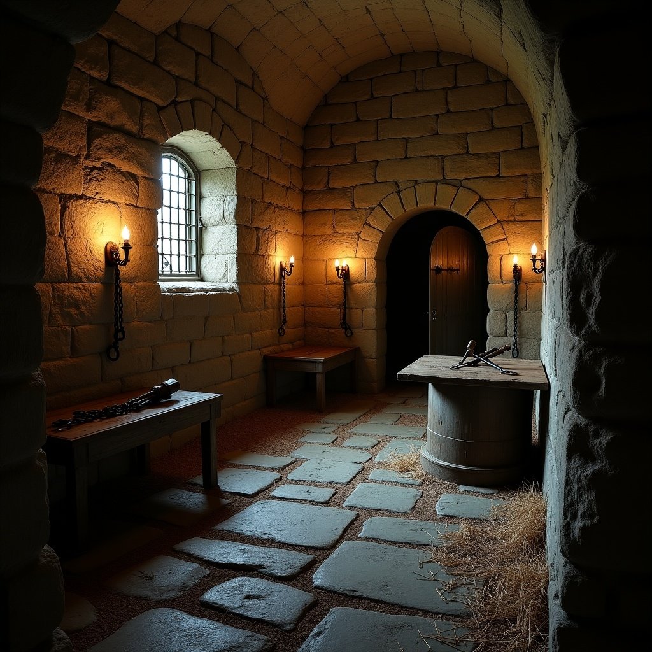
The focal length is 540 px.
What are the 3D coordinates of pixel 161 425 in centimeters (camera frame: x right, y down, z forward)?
(-100, 61, 331)

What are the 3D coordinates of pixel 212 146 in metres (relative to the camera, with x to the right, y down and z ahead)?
(-1.04, -1.66, 5.01)

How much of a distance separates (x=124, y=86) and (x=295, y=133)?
9.61 ft

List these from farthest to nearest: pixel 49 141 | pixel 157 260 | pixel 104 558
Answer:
pixel 157 260 → pixel 49 141 → pixel 104 558

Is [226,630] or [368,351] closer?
[226,630]

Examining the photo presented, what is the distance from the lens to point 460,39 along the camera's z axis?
5496 mm

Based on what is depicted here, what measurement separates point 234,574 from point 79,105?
2983 mm

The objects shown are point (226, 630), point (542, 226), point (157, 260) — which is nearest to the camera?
point (226, 630)

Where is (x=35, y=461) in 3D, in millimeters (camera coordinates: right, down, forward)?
(-767, 359, 1431)

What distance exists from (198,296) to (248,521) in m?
2.25

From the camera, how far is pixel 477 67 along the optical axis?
5918 millimetres

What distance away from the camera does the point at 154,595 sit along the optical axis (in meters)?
2.38

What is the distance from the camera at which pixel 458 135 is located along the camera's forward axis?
19.8ft

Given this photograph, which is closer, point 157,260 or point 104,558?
point 104,558

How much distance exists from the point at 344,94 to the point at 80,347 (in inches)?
180

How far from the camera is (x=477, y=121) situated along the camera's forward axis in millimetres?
5930

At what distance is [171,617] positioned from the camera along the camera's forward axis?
221 cm

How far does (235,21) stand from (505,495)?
450cm

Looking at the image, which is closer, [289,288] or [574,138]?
[574,138]

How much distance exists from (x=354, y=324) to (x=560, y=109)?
16.2ft

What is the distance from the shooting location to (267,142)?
584 centimetres

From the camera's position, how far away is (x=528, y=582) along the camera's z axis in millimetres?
2340

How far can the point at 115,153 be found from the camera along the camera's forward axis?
379cm
